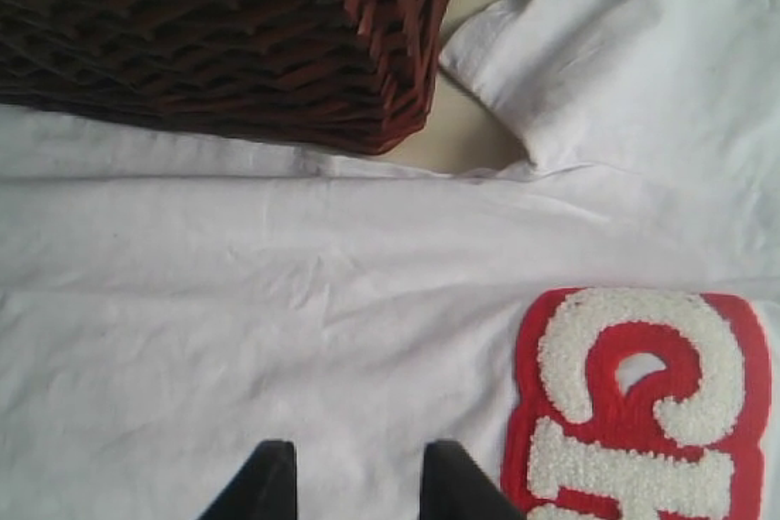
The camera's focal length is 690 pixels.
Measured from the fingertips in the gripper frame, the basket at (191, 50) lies 5.9 cm to the left, 6.6 cm up and 17.0 cm forward.
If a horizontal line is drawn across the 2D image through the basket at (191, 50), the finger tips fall below it.
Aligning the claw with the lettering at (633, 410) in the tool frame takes 10.4 cm to the right and 5.9 cm down.
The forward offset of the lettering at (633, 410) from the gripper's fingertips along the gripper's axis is 12.6 cm.
